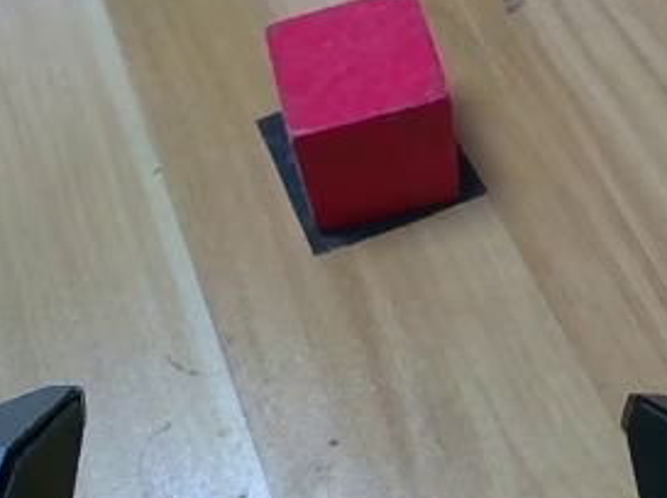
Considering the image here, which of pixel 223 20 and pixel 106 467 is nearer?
pixel 106 467

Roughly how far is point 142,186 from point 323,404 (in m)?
0.09

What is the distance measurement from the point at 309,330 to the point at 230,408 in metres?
0.03

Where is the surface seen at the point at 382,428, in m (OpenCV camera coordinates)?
(0.011, 0.042, 0.222)

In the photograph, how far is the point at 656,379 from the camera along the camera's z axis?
0.716 ft

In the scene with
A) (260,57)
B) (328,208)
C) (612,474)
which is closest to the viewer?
(612,474)

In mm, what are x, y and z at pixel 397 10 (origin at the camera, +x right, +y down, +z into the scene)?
(15, -58, 246)

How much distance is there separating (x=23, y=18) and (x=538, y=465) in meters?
0.23

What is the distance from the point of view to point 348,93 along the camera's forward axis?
0.23 meters

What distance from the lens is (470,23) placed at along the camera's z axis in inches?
11.65

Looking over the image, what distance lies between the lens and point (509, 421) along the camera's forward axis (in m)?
0.22

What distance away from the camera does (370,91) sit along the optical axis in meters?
0.23

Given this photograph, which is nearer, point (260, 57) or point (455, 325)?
point (455, 325)

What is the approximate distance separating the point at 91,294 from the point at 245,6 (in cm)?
11.3

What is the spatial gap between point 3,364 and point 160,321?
0.145 feet

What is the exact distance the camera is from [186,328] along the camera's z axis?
0.814ft

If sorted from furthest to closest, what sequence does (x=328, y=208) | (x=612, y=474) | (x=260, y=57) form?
(x=260, y=57) → (x=328, y=208) → (x=612, y=474)

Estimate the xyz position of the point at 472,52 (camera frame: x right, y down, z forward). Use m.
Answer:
(0.040, -0.056, 0.288)

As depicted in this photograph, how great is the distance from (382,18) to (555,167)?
5.9 centimetres

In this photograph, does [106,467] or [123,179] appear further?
[123,179]

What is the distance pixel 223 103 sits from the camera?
0.965ft

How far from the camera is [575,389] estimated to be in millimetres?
220

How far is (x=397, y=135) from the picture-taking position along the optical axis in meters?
0.23
